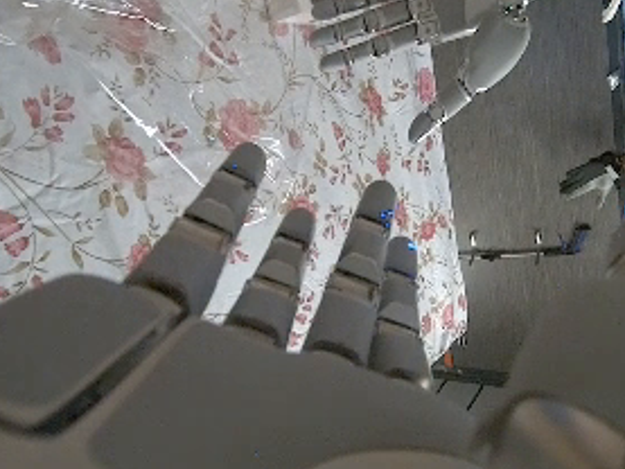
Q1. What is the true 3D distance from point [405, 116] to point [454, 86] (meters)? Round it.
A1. Roughly 0.79 m.

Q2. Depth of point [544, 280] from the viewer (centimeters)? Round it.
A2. Roughly 208 cm.

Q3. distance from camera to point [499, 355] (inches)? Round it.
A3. Roughly 91 in.

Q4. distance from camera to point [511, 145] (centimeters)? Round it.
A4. Roughly 199 cm.

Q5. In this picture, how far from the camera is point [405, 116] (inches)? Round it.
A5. Roughly 46 in.

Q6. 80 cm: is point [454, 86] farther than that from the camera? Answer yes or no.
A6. No.

